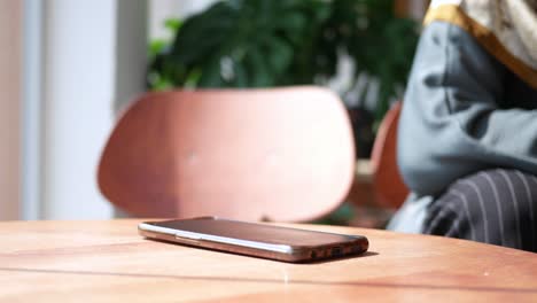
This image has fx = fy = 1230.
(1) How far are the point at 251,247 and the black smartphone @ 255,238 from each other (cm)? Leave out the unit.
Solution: 2.4
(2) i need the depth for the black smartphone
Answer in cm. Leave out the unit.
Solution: 77.9
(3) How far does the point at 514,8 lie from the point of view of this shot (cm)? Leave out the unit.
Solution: 115.1
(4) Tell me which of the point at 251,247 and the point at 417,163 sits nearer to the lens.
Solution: point at 251,247
